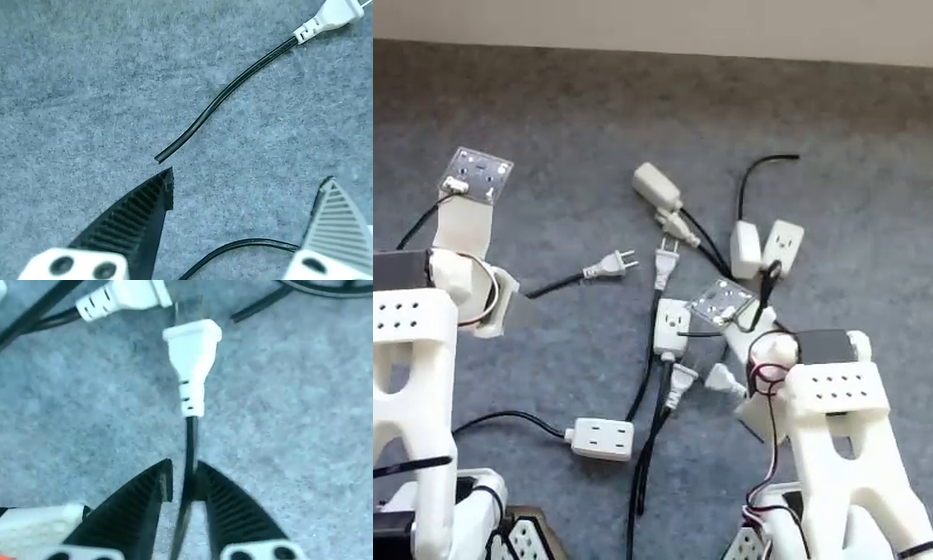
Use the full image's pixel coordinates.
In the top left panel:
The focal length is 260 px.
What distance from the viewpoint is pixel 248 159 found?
0.192m

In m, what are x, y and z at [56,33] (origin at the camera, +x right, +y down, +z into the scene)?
(-0.096, -0.080, 0.197)

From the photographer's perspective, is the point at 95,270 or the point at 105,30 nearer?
the point at 95,270

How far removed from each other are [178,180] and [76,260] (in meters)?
0.130

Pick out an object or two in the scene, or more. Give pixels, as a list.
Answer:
- short black cord (225, 94)

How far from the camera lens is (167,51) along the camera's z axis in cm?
18.8

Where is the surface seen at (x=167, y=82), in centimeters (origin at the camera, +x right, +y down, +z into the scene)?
(-1.4, -4.3, 19.1)

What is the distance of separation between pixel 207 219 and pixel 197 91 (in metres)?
0.097

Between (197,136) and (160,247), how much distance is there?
0.312 ft

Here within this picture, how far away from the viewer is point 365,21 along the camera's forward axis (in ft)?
0.556

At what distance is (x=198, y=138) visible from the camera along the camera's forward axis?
194mm

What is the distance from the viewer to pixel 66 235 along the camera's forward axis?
0.221 metres

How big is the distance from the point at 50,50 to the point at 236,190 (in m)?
0.175

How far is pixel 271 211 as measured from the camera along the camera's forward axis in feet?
0.642

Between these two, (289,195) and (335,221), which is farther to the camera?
(289,195)

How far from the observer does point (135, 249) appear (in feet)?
0.273

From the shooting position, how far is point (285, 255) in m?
0.200

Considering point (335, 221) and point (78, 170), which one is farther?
point (78, 170)
